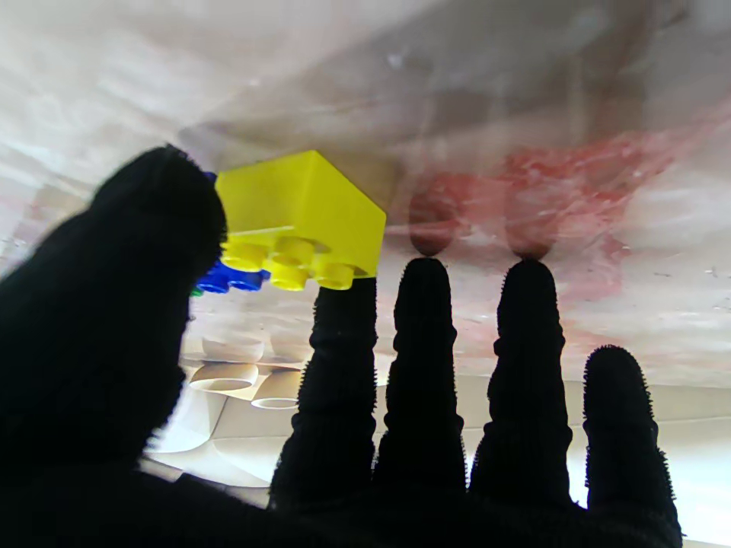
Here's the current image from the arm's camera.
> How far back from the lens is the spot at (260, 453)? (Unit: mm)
646 mm.
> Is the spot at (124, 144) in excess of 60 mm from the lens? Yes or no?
Yes.
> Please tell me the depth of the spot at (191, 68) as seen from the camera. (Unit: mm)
83 mm.
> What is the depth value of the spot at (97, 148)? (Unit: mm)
117 mm.
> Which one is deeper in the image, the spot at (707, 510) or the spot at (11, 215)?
The spot at (707, 510).
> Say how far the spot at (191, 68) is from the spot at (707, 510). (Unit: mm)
455 mm.
